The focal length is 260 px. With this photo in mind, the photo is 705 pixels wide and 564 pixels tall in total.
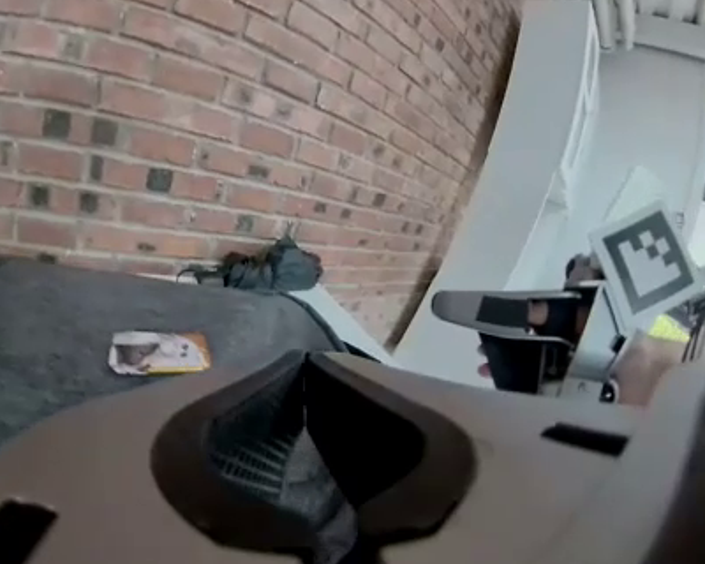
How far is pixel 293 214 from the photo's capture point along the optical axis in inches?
22.16

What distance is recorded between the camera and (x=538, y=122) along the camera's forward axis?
753 mm

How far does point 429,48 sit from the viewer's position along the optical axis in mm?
544

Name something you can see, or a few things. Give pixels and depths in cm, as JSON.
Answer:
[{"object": "backpack", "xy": [272, 267], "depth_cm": 50.7}]

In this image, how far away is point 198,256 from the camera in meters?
0.472

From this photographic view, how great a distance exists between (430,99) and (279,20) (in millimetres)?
491

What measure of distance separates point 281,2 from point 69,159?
17.77 inches

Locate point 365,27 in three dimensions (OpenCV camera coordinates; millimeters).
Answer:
(54, -531, 411)

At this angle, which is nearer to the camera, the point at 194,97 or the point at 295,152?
the point at 194,97

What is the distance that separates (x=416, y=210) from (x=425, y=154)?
18.8cm

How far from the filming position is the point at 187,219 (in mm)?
418

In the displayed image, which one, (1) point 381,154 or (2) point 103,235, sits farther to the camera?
(1) point 381,154

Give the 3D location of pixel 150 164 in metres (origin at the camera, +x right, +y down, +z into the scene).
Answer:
(-0.326, -0.180, 0.325)

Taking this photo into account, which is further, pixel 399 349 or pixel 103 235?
pixel 399 349

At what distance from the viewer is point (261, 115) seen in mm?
397

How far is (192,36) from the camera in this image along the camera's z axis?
0.249 m

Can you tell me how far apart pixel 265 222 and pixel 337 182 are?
0.648 ft

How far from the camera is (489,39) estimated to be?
2.221 feet
